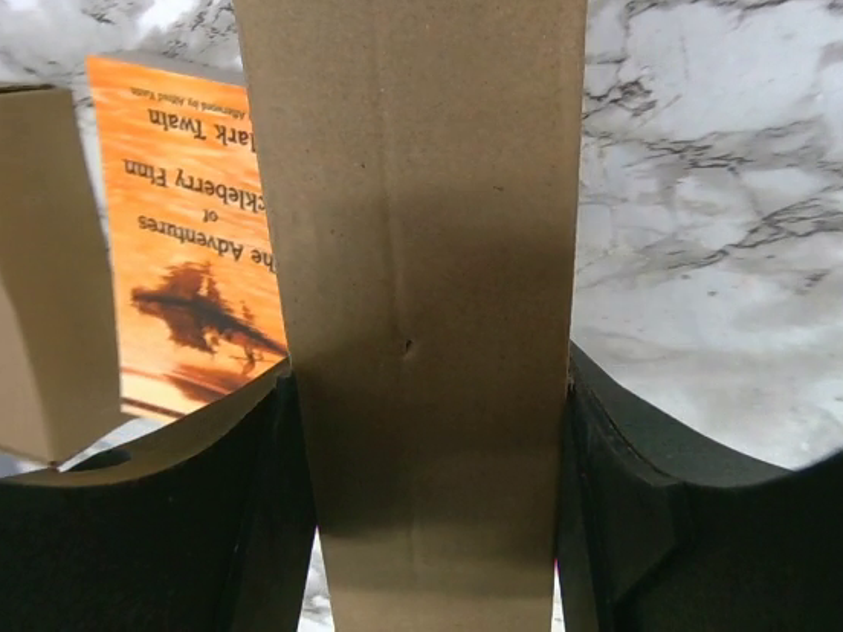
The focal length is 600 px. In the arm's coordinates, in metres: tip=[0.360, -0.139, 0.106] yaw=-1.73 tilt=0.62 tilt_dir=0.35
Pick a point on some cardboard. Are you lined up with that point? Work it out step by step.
Cardboard: pixel (413, 28)
Where the gripper would land, going straight down: (439, 347)
Error right in the picture ~ 0.013 m, ignoring height (the point only appears left of the landing spot because of the viewpoint)
Error up in the picture ~ 0.072 m
Picture right, in the arm's axes = (cos(yaw), sin(yaw)) = (cos(-1.73), sin(-1.73)) = (-0.159, -0.987)
Picture up, in the arm's axes = (-sin(yaw), cos(yaw)) = (0.987, -0.159)
Move = error right * picture right + error up * picture up = 0.013 * (-0.159, -0.987) + 0.072 * (0.987, -0.159) = (0.069, -0.024) m
Target = tip + move = (0.360, -0.139) + (0.069, -0.024) = (0.429, -0.163) m
Distance to move = sqrt(0.069**2 + (-0.024)**2) = 0.073 m
Lined up (within 0.02 m)? 0.073 >= 0.02, so no
